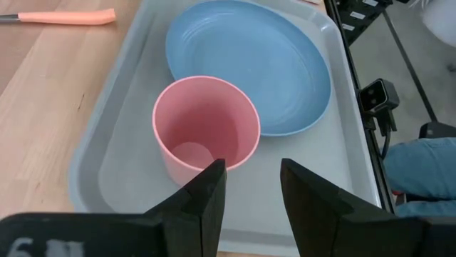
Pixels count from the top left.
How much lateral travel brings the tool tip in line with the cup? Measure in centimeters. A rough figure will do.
left by 4
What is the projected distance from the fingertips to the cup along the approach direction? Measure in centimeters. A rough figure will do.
13
